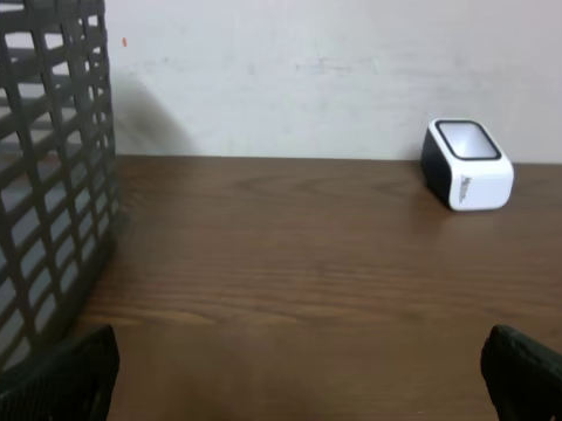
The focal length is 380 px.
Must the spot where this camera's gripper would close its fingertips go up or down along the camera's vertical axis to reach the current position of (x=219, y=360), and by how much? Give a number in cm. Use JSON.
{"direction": "down", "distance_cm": 7.9}

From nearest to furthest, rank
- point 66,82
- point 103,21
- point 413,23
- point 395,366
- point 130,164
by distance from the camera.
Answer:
1. point 66,82
2. point 395,366
3. point 103,21
4. point 413,23
5. point 130,164

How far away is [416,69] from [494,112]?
154 mm

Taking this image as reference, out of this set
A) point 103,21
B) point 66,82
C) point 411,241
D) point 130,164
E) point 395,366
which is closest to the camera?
point 66,82

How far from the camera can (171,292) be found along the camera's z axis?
1.134 feet

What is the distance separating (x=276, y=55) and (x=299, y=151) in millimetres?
149

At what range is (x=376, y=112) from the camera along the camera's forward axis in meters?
0.582

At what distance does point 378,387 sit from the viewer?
269 mm

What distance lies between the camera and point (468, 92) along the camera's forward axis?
569mm

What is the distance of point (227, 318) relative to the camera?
321 mm

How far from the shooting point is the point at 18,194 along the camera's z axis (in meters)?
0.212

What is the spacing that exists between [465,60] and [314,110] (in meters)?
0.233

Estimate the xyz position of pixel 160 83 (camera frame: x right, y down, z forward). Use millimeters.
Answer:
(-171, -182, 552)

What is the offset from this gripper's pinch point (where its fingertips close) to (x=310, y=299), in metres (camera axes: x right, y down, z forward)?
(0.024, 0.047, 0.246)

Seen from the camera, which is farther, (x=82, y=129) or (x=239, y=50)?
(x=239, y=50)

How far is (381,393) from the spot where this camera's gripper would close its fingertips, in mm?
206

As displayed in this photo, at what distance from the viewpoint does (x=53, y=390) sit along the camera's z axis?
0.074 metres

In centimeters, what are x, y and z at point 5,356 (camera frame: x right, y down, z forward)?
(-14.8, 7.9, 21.0)

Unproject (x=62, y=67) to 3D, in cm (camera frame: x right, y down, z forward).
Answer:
(-15.0, -9.9, 26.7)

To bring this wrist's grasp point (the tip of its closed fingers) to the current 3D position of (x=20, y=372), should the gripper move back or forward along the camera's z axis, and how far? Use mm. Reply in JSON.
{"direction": "back", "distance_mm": 26}

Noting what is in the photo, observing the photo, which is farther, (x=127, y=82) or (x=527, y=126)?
(x=527, y=126)

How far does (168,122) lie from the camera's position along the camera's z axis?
1.909 feet

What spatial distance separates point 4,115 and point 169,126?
0.401 m

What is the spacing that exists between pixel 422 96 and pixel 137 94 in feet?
1.388

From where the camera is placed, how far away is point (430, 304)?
0.338 meters

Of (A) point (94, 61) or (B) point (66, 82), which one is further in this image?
(A) point (94, 61)

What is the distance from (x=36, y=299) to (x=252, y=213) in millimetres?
258
